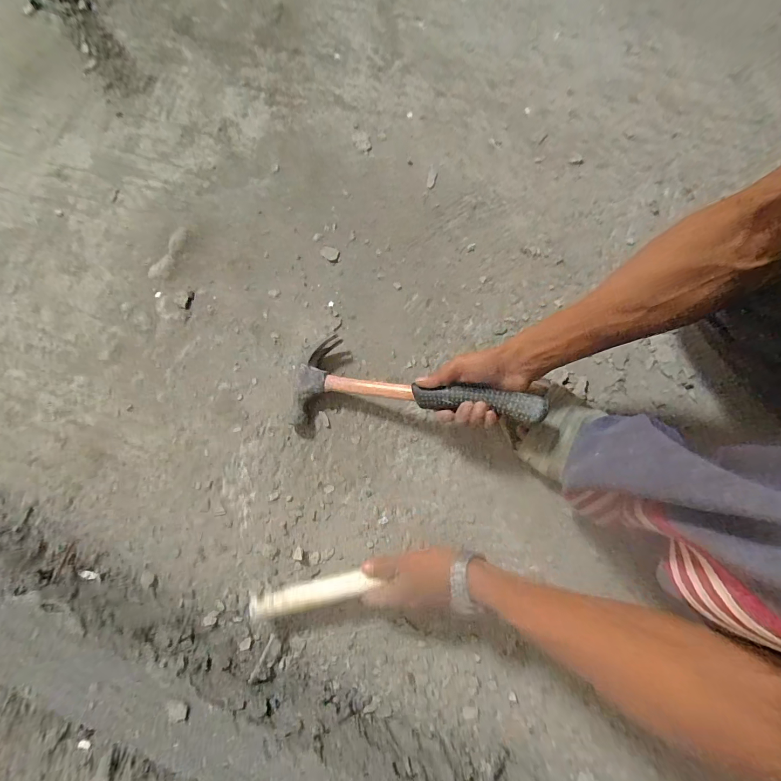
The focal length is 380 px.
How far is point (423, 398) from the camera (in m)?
0.461
